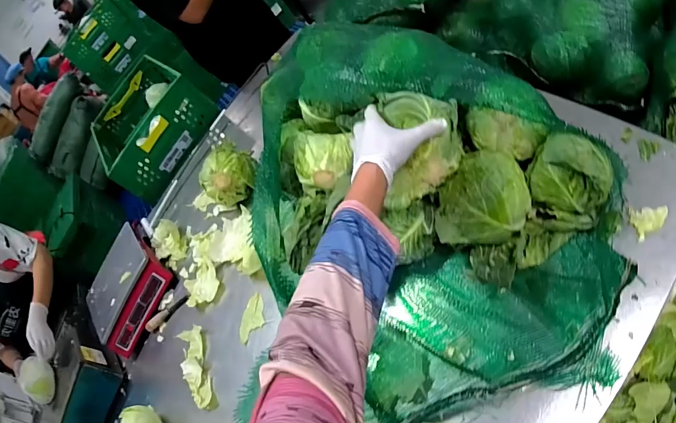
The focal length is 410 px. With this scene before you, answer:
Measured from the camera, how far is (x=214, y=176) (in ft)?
3.156

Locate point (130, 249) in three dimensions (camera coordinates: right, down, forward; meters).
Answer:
(-0.591, 0.102, 1.031)

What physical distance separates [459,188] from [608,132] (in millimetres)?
351

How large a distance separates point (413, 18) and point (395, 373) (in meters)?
0.906

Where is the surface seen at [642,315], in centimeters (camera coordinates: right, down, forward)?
(46.0, 16.7, 48.5)

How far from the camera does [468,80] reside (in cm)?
63.0

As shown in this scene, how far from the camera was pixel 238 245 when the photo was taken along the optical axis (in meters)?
0.940

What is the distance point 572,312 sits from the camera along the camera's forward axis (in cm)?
53.7

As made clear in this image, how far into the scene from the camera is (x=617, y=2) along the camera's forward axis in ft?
2.253

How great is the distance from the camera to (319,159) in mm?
665

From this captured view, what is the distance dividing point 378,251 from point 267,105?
0.631 meters

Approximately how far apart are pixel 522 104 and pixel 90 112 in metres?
3.058

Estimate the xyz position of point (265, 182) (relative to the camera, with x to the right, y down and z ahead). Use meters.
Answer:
(-0.141, -0.055, 0.770)

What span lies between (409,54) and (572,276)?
0.454 metres

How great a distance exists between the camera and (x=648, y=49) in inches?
28.56

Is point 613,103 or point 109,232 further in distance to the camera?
point 109,232

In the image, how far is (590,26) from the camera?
2.355 ft

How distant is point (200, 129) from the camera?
1.318m

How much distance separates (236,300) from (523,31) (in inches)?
35.17
